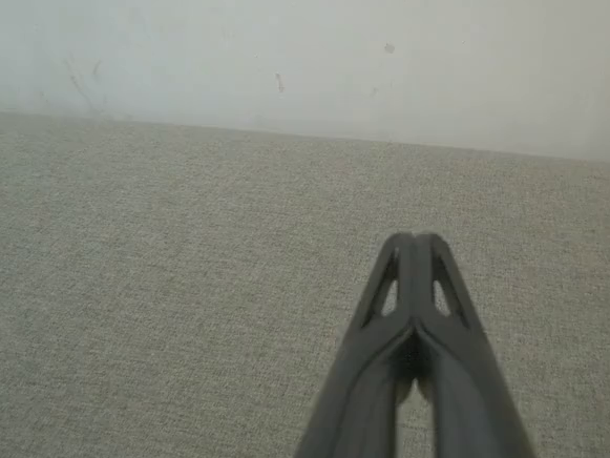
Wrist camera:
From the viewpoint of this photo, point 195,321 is 277 mm away.
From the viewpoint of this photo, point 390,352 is 75 mm away.
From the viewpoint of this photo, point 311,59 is 541 mm away.
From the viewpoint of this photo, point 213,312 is 280 mm away.
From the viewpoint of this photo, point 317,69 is 545 mm away.
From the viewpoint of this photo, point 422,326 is 78 mm away.
